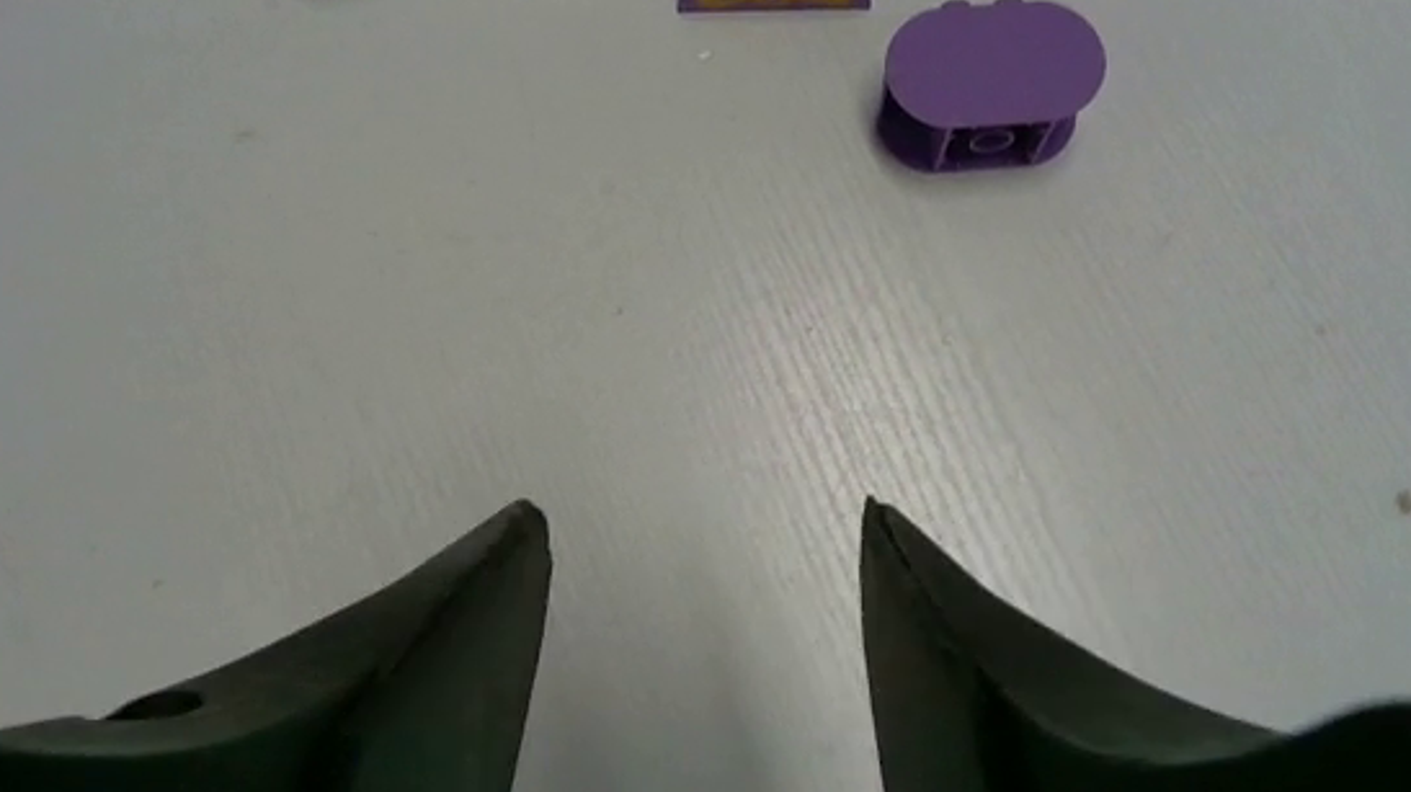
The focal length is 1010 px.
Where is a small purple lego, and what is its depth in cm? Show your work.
Position in the image: (989, 83)
Edges: (885, 89), (1102, 75)
Span in pixels = √((1102 - 885)² + (89 - 75)²) = 217 px
Actual span ≈ 6.2 cm
Distance from the camera = focal length × actual span / span in pixels = 1010 × 6.2 / 217 = 28.9 cm
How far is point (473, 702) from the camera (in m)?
0.113
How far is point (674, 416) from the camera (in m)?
0.304
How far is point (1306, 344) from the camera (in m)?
0.303
